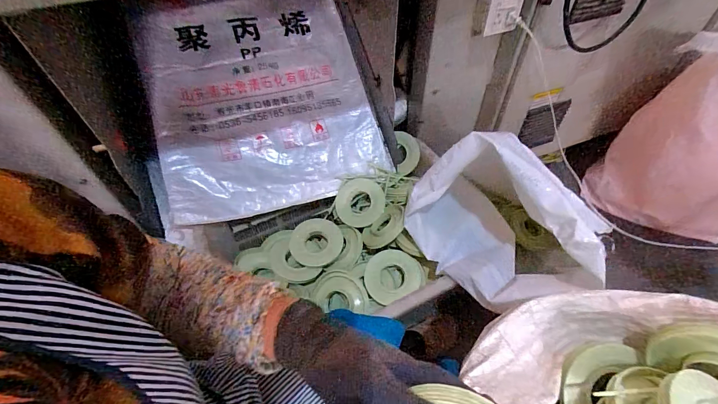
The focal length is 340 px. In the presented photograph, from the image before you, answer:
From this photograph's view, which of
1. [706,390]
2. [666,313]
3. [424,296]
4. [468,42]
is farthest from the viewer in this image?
[468,42]

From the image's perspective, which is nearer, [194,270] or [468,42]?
[194,270]

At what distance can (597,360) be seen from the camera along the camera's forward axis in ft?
1.451

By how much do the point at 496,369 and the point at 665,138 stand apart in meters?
0.839

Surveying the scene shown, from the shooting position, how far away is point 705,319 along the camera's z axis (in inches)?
15.57

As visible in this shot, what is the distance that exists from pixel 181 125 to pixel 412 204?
0.607 m

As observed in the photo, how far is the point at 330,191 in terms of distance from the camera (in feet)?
3.001

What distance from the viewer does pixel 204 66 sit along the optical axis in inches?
34.98

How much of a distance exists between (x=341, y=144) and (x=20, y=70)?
2.089ft

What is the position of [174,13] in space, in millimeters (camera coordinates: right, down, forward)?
(-482, -493, 890)

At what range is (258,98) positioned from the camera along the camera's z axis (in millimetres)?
920

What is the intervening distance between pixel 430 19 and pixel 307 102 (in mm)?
375

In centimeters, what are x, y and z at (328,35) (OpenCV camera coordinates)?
(-8.6, -47.1, 96.3)

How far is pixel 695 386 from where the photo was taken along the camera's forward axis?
14.09 inches

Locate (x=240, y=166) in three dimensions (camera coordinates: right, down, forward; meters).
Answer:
(-0.307, -0.091, 0.878)

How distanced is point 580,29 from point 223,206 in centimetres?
92.2

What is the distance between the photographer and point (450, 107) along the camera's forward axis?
0.931 metres

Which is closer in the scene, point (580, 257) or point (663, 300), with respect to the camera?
point (663, 300)

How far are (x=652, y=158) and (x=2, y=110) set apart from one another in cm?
140.8

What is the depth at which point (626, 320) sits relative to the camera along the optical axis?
0.451 metres

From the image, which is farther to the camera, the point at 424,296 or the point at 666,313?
the point at 424,296

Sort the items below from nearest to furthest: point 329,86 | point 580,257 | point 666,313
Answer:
point 666,313 < point 580,257 < point 329,86

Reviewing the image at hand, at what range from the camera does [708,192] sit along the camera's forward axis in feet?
2.842
